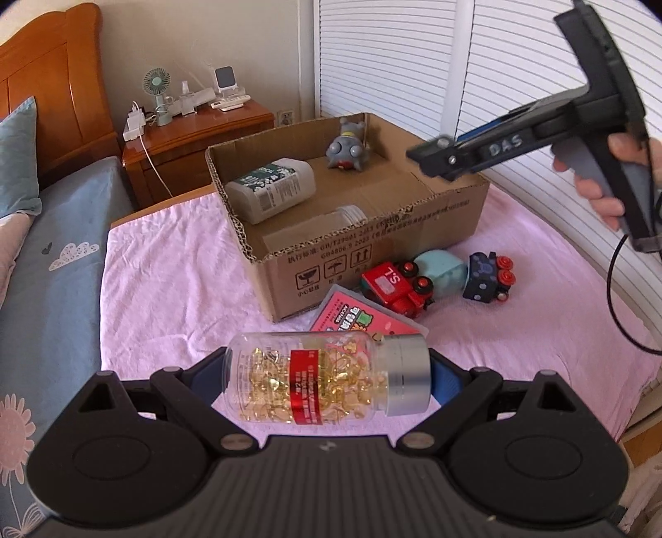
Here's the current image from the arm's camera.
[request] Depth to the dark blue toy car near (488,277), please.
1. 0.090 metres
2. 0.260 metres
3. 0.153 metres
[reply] 2
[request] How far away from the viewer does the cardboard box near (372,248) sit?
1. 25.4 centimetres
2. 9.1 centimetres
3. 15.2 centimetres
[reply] 1
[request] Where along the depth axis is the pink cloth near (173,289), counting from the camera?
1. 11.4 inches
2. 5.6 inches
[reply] 1
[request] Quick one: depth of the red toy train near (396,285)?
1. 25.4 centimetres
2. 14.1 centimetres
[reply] 1
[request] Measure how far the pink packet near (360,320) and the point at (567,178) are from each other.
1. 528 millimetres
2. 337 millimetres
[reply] 1
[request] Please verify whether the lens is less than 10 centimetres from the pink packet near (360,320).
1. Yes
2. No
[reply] 2
